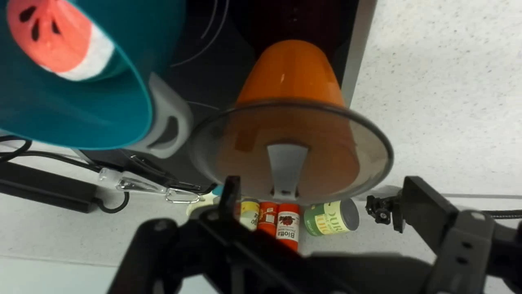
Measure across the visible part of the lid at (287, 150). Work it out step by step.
Actual span ≈ 10.5 cm
Edges: (189, 140), (392, 161)
Span in the image = √((392 − 189)² + (161 − 140)²) = 204 px
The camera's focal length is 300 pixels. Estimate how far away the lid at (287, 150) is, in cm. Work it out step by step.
Depth = focal length × actual span / span in the image = 300 × 10.5 / 204 = 15.4 cm
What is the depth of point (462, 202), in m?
0.377
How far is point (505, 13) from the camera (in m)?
0.169
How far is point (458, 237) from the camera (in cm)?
9.4
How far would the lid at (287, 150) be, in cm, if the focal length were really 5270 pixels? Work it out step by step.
Depth = focal length × actual span / span in the image = 5270 × 10.5 / 204 = 271.2 cm
